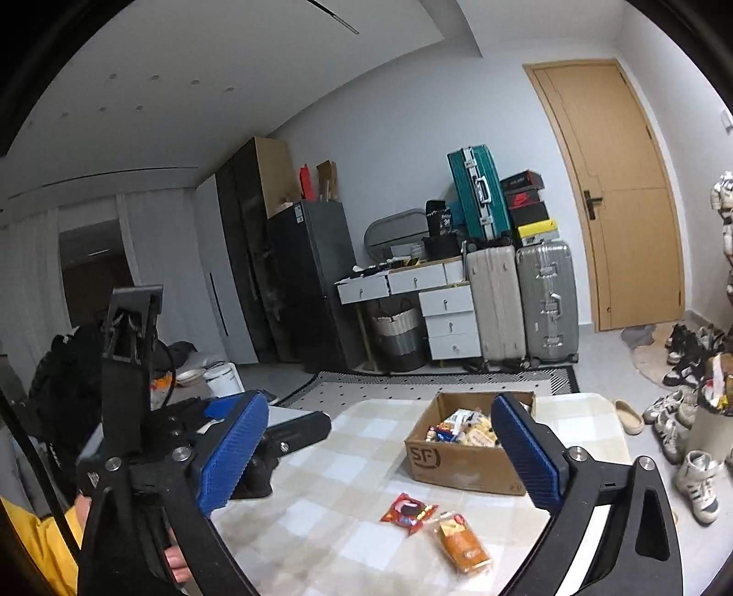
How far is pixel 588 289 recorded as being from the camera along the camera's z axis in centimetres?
199.2

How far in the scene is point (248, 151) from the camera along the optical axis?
264.2 centimetres

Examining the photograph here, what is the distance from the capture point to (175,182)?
2.910 meters

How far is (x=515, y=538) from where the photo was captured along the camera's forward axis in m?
0.300

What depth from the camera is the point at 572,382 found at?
4.887 ft

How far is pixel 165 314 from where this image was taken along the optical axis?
3.111 meters

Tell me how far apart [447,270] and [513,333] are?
2.217 feet

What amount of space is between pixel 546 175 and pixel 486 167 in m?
0.703

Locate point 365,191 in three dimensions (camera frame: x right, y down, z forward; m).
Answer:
(-0.143, -1.288, 2.701)

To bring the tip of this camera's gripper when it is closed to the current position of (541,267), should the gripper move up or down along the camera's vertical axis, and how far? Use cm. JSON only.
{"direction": "up", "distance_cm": 36.9}

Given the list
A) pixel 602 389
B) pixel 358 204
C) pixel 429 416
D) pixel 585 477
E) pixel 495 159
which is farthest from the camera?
pixel 358 204

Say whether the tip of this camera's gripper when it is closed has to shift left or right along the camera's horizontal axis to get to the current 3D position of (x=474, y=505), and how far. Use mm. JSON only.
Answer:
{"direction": "right", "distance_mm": 169}

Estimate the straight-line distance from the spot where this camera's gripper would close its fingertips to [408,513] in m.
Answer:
0.404

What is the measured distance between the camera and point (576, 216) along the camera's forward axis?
1.858 metres

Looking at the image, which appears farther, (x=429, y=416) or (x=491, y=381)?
(x=491, y=381)

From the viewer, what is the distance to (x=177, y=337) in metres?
3.264

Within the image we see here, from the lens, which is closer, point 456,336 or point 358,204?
point 456,336

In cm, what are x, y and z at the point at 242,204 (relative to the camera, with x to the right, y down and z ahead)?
(-164.8, -135.5, 291.9)

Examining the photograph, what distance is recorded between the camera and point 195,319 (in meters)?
3.500

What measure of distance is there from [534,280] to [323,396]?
6.179 ft

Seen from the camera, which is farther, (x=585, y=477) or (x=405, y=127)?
(x=405, y=127)

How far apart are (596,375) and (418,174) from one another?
225.2 cm

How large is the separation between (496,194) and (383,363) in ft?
5.689

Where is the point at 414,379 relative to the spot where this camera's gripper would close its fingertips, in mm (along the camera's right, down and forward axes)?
(285, 468, 2094)

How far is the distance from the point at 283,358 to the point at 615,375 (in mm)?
3351

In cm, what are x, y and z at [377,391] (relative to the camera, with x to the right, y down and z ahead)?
(-1.6, 59.5, 218.6)

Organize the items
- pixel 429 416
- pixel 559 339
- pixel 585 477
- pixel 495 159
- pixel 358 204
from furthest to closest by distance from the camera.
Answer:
pixel 358 204 → pixel 495 159 → pixel 559 339 → pixel 429 416 → pixel 585 477
